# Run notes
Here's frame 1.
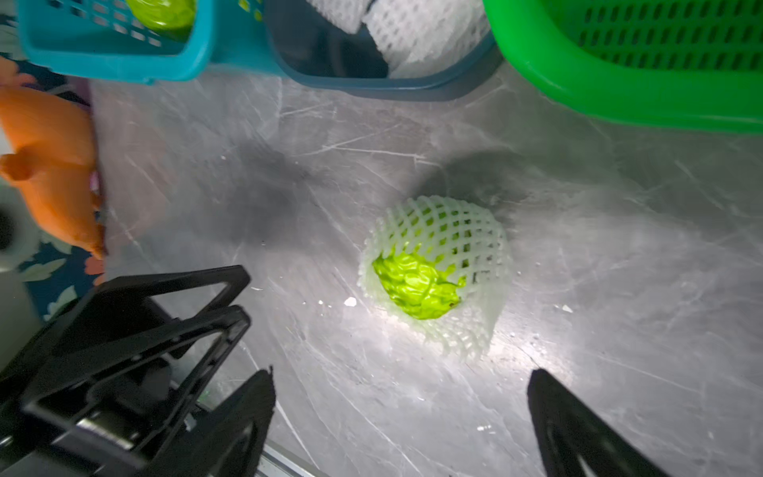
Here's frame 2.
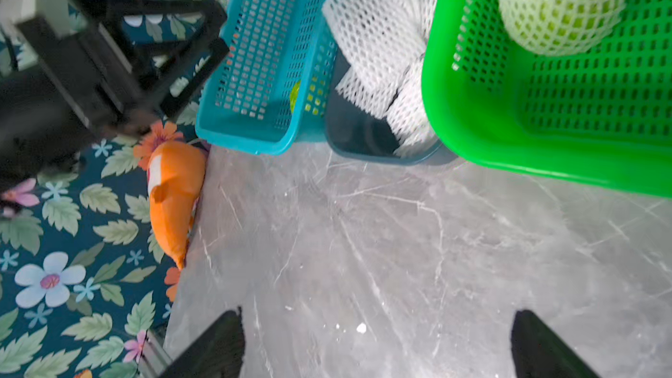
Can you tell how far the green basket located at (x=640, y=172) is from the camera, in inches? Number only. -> 6.1
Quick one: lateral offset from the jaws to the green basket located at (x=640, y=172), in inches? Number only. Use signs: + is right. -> 5.0
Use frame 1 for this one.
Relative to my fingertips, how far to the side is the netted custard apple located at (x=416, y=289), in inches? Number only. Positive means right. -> 0.5
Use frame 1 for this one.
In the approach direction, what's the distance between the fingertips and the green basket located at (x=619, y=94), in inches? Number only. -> 1.4
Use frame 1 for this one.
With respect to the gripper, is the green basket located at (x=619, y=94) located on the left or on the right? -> right
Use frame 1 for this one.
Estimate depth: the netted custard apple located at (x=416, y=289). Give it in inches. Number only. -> 6.0
